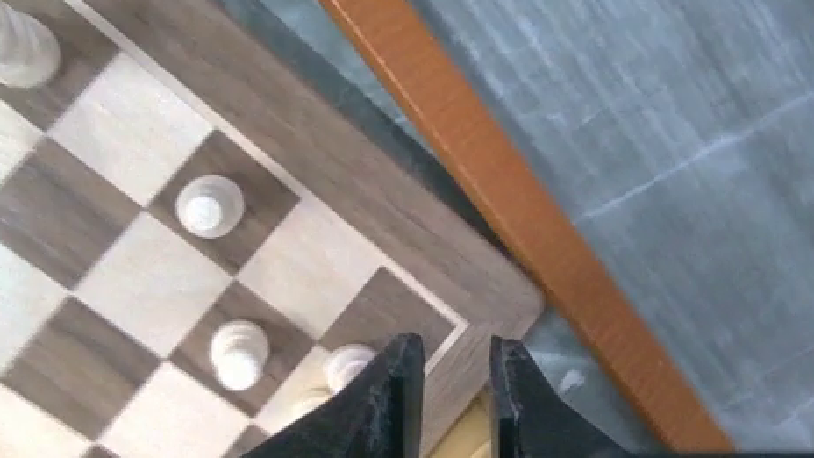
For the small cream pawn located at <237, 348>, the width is 15 mm.
